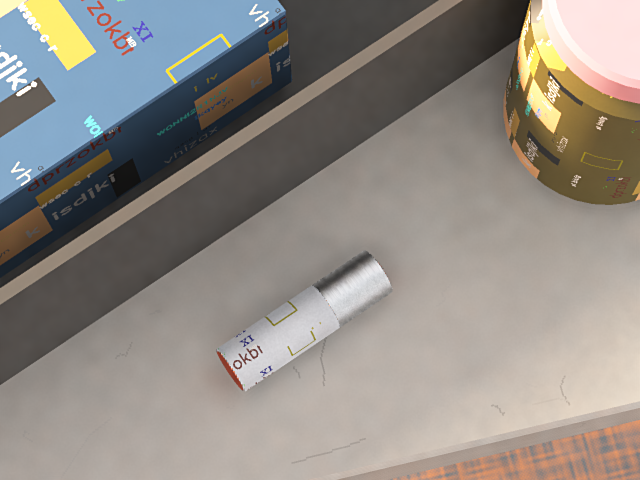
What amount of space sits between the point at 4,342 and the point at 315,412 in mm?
114

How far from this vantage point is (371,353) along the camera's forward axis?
622 mm

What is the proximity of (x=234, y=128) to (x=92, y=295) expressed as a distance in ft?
0.297

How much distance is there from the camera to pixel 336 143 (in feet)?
2.059

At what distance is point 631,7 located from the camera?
546 millimetres

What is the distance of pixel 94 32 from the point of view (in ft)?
1.917

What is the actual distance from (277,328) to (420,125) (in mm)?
102

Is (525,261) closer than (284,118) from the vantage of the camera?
No

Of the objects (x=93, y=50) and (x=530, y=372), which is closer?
(x=93, y=50)

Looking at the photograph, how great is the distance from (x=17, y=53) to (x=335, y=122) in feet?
0.371

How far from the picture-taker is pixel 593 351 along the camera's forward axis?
2.042ft

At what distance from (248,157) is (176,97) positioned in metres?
0.033

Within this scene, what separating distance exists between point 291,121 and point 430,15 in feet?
0.195

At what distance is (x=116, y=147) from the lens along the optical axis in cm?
59.0

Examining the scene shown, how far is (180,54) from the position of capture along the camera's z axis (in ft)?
1.907

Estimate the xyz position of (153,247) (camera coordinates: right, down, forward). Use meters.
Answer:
(-0.058, 0.003, 0.596)

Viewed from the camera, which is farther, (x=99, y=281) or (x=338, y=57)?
(x=338, y=57)

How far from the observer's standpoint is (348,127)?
0.621 m

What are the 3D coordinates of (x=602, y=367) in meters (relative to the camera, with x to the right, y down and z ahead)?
(0.102, 0.046, 0.621)

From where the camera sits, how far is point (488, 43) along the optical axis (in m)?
0.642

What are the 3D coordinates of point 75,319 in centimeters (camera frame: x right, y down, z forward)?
(-8.7, 2.8, 60.8)
